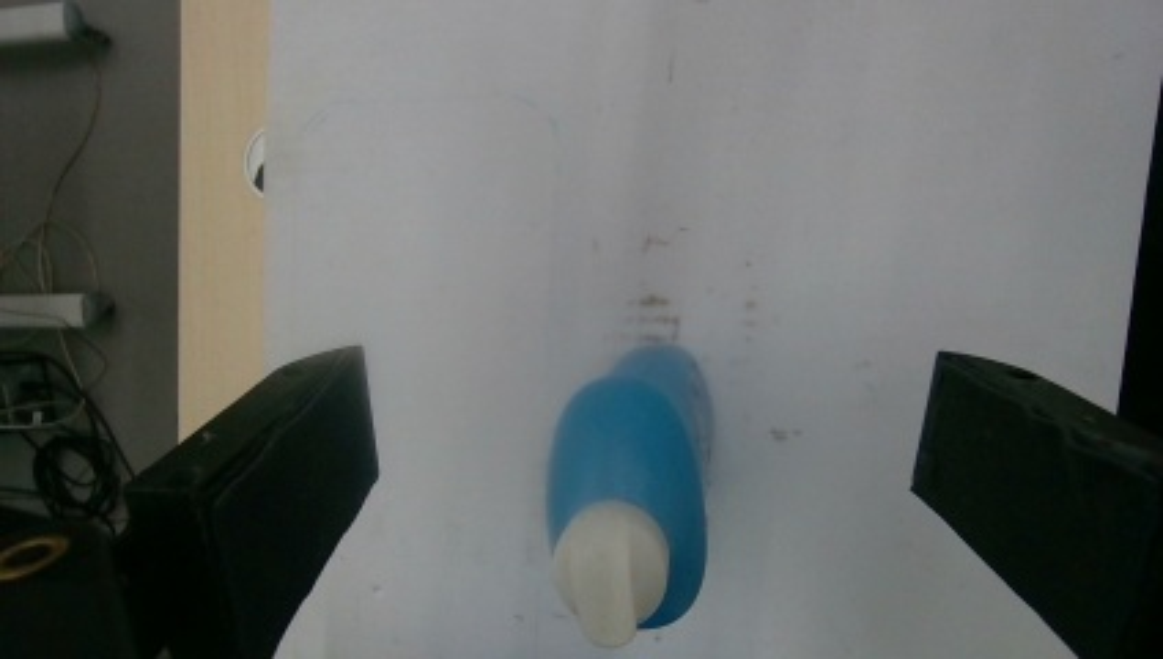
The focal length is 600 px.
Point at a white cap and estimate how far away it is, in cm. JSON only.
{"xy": [613, 553], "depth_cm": 16.0}
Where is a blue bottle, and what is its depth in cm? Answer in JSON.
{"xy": [626, 514], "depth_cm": 16.9}
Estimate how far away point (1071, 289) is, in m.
0.299
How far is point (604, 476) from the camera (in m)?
0.183
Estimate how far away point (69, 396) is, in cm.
128.6
